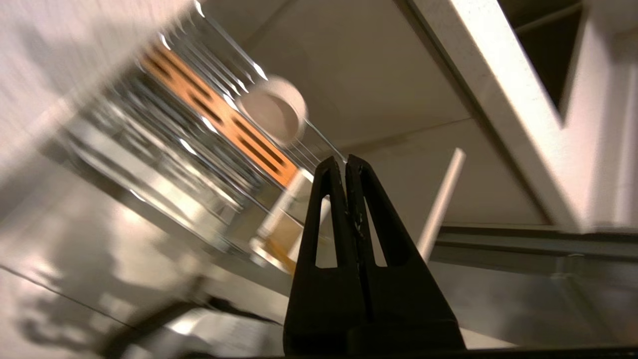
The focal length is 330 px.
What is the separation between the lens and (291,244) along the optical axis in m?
0.525

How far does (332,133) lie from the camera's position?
0.737 metres

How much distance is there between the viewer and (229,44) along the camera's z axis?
1.874ft
